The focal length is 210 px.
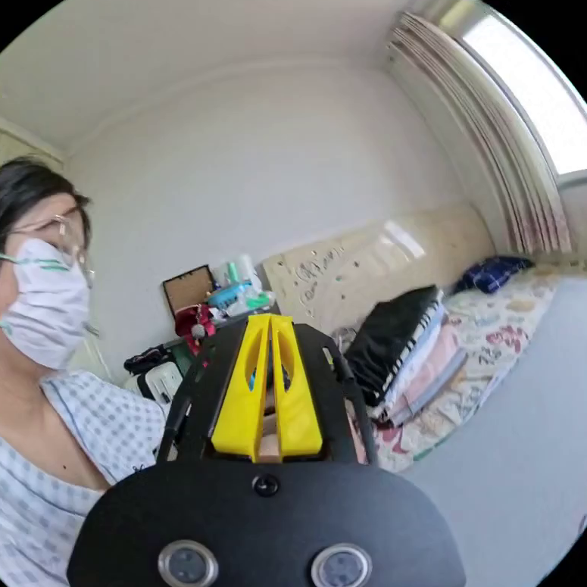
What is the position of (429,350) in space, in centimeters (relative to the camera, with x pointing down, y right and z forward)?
(17.5, 46.0, 62.7)

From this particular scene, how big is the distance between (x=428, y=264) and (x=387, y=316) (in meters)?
1.176

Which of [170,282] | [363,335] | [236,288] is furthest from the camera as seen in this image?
[170,282]

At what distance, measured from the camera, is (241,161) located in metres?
1.473

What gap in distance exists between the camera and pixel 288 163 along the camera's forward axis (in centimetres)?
151.4

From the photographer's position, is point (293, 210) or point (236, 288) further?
point (293, 210)

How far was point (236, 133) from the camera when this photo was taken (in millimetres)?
1463

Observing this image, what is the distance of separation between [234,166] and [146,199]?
74.2cm

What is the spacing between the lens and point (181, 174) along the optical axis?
141.4cm

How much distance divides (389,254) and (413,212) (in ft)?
1.683

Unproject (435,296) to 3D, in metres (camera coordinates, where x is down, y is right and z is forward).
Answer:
(-0.002, 0.452, 0.608)

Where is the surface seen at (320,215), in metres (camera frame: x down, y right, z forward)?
(-0.575, 0.206, 1.539)

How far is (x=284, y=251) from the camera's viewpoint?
1.507 meters

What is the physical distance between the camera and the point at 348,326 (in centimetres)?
141.3

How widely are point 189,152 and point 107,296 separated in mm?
1352

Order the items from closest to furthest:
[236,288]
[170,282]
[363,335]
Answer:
[363,335]
[236,288]
[170,282]

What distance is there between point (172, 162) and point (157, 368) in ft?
5.140

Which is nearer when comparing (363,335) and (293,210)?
(363,335)

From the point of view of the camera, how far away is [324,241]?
1.527 m

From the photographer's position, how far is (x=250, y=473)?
0.134 feet

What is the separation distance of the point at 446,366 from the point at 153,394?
4.395 ft

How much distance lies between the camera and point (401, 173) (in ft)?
5.326
